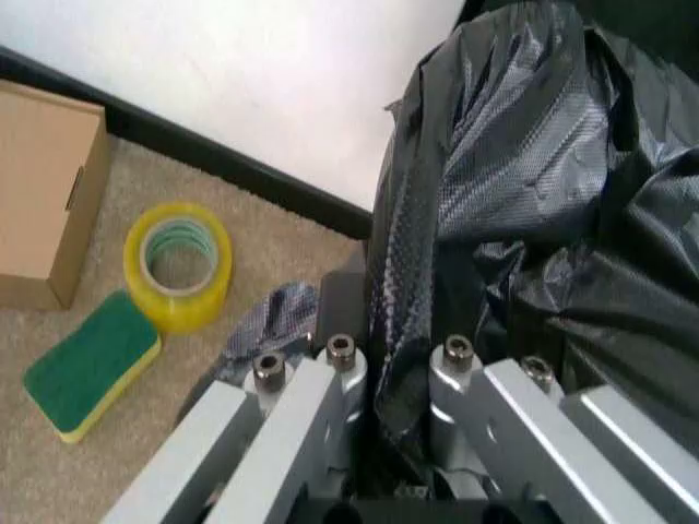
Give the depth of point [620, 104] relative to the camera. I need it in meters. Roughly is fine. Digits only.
0.14
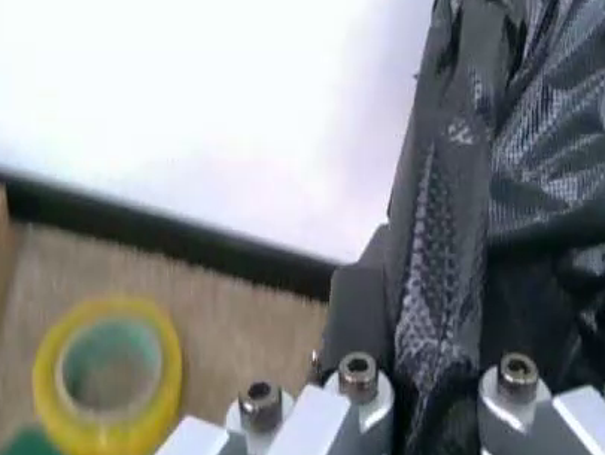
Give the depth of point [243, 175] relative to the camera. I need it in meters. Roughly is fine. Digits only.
0.49
